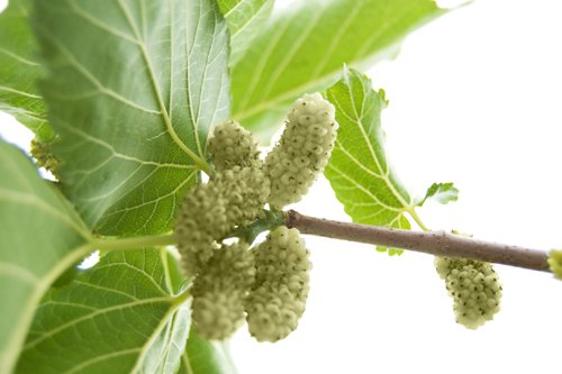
the mulberry fruit cluster at pixel <237, 208> vs the unripe mulberry at pixel <301, 149>, which is bigger irl
the mulberry fruit cluster
To grasp the brown branch at pixel <422, 242>, what opening width is needed in centimeters?
0.4 cm
Let me know whether the unripe mulberry at pixel <301, 149> exceeds 2.1 cm in width. (yes/no)
no
